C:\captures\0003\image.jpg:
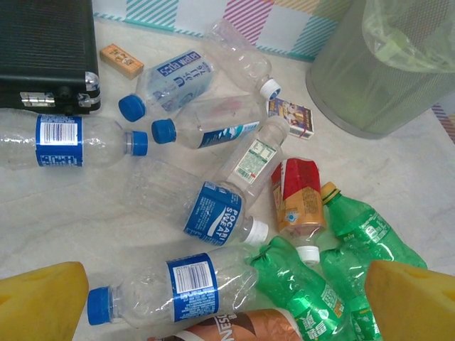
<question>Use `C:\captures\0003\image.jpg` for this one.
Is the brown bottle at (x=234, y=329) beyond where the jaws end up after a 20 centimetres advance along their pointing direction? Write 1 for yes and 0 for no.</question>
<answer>0</answer>
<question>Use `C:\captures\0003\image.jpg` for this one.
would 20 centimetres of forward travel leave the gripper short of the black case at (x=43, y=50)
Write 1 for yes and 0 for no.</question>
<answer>1</answer>
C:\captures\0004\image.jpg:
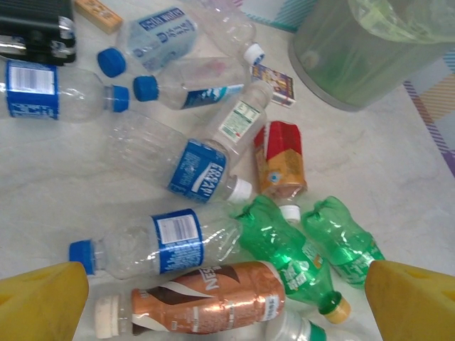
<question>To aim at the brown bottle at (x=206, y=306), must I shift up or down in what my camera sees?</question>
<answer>Down</answer>
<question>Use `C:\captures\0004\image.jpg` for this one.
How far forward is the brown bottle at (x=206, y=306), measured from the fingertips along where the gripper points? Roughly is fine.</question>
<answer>9 centimetres</answer>
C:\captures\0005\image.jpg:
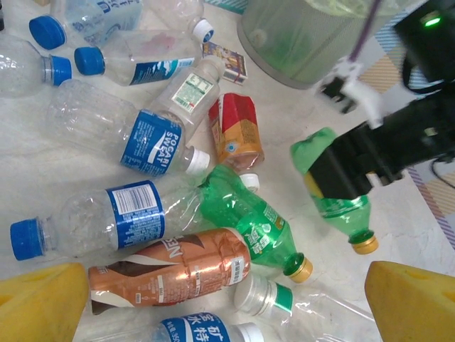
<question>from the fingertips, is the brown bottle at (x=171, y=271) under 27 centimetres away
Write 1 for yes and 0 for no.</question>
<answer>1</answer>
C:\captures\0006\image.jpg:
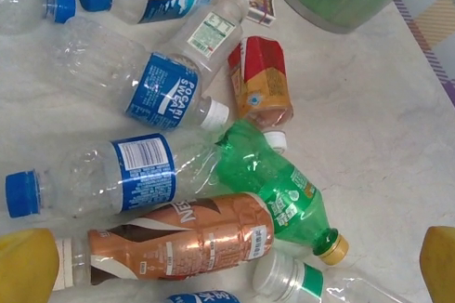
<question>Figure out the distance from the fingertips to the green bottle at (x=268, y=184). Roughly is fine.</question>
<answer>23 centimetres</answer>
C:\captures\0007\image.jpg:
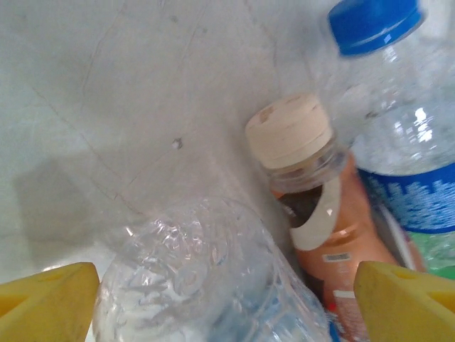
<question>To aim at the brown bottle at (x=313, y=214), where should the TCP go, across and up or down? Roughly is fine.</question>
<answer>Right: 3 centimetres / up: 1 centimetre</answer>
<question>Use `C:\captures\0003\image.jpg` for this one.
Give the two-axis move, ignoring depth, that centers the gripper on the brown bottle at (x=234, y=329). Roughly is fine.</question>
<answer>Right: 1 centimetre / down: 16 centimetres</answer>
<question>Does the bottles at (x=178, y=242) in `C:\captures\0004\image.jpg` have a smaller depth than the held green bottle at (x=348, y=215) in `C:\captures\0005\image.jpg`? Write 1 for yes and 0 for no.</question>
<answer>1</answer>
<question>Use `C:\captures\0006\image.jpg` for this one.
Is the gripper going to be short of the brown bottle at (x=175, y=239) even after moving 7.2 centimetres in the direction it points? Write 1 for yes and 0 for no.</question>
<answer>1</answer>
